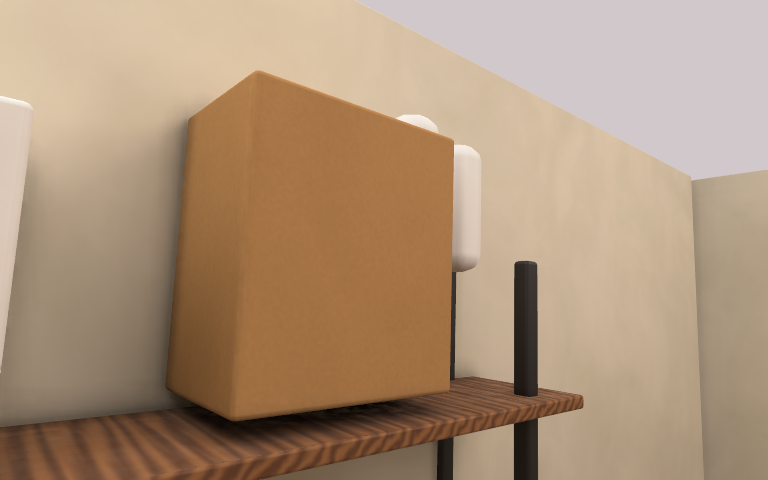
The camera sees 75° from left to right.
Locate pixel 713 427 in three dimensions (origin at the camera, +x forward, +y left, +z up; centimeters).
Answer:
(204.8, -135.9, -77.4)

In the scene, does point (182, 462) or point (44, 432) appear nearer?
point (182, 462)

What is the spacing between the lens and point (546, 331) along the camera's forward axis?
1328mm

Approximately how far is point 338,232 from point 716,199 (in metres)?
2.111

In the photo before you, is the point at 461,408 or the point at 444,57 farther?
the point at 444,57

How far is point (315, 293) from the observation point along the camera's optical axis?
23.87 inches

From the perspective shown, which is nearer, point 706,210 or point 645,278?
point 645,278

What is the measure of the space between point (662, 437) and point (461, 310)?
117.6 cm

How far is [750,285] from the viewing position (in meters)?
2.005

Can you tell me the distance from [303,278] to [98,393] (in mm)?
314

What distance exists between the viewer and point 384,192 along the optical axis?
2.269 feet

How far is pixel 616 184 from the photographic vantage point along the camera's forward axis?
166.7 centimetres

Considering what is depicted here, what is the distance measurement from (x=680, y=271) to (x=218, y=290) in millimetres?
1969

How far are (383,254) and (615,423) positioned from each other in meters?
1.249

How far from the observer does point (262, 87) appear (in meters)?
0.579

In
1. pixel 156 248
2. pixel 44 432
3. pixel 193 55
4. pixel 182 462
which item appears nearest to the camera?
pixel 182 462

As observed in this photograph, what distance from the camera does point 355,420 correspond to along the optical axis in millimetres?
666

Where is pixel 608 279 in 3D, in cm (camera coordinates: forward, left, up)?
(158.0, -71.5, -12.6)

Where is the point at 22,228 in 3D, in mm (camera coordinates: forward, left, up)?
(600, 437, 14)

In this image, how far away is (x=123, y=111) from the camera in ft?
2.243

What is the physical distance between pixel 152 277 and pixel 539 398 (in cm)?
66.4

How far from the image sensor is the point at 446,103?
1128 mm

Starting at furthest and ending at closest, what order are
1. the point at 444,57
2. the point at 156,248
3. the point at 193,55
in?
the point at 444,57 > the point at 193,55 > the point at 156,248
